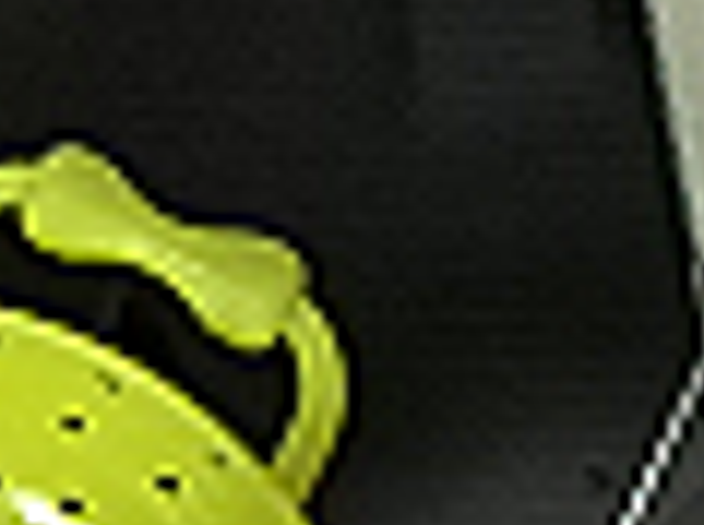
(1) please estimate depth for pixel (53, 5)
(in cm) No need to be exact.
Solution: Roughly 52 cm.
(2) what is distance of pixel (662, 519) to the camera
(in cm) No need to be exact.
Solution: The depth is 41 cm.
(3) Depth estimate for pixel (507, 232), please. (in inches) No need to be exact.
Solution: Looks like 16 in.
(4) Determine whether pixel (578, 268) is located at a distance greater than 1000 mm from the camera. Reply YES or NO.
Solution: NO
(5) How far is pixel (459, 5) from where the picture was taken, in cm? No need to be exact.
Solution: Estimated at 43 cm.
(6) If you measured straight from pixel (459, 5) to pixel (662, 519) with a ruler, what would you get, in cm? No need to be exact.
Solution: Looks like 21 cm.
